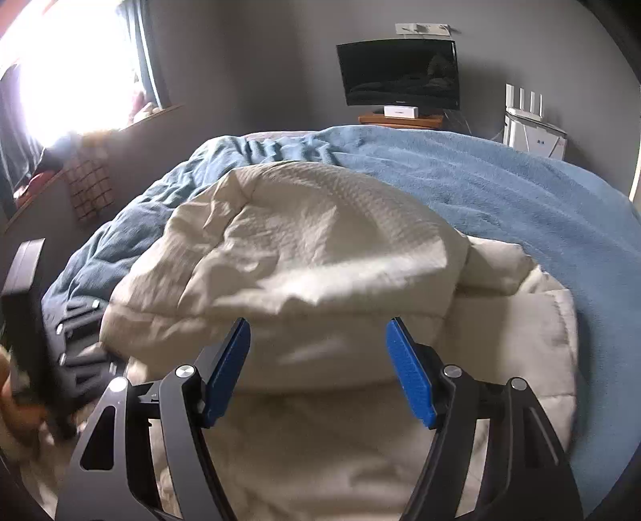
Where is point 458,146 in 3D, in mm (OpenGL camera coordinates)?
(311, 259, -449)

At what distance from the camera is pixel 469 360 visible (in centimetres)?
16.5

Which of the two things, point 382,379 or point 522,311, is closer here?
point 382,379

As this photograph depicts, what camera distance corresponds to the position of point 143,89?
3.904 ft

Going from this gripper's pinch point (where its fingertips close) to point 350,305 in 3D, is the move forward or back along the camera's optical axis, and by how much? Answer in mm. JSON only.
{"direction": "forward", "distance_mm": 25}

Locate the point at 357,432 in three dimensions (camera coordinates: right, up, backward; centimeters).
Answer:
(2.4, -11.1, -13.2)

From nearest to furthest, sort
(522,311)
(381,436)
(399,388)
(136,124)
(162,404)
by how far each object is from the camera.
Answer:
(162,404), (381,436), (399,388), (522,311), (136,124)

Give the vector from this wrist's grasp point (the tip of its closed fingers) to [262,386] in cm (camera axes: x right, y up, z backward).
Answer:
(-3.9, -4.6, -1.7)

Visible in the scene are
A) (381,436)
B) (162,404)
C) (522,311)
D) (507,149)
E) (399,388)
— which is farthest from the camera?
(507,149)

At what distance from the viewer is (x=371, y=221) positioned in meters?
0.215

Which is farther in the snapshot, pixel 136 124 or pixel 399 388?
pixel 136 124

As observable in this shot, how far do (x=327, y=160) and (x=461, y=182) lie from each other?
303 millimetres

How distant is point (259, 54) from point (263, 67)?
0.127m

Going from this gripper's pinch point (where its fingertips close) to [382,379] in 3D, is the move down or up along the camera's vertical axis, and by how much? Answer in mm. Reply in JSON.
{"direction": "down", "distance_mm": 45}

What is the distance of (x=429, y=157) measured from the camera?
465mm

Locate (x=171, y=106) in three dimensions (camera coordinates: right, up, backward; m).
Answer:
(-1.086, 1.136, -1.302)

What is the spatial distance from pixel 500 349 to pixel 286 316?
18.2 centimetres

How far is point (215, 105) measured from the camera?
1.599 metres

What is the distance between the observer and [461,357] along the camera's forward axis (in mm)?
168

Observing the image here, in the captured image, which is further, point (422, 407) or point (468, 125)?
point (468, 125)

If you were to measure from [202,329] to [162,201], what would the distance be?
616 mm

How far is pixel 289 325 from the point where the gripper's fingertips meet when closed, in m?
0.028

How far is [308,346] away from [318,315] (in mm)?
21

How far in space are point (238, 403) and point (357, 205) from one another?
0.197m

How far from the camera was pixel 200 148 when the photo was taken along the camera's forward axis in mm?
868

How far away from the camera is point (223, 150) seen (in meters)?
0.704

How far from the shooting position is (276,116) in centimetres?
179.5
